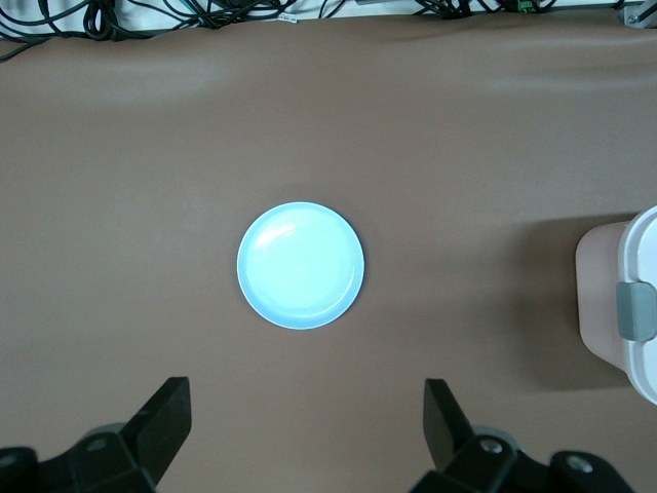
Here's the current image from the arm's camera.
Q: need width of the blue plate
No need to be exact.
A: 186 mm
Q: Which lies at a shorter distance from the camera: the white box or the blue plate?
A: The white box
